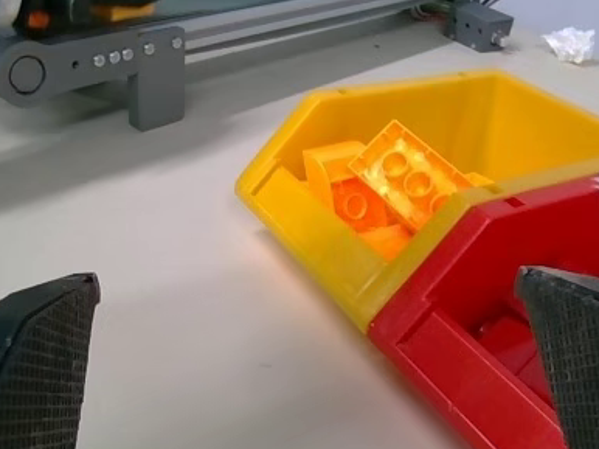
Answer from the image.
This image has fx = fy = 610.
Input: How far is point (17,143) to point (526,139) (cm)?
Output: 31.4 cm
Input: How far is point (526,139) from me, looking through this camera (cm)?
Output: 36.6 cm
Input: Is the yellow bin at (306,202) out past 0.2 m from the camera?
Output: yep
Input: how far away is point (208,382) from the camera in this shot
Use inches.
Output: 9.5 in
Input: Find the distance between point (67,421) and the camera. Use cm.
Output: 8.0 cm
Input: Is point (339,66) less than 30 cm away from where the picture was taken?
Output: nope
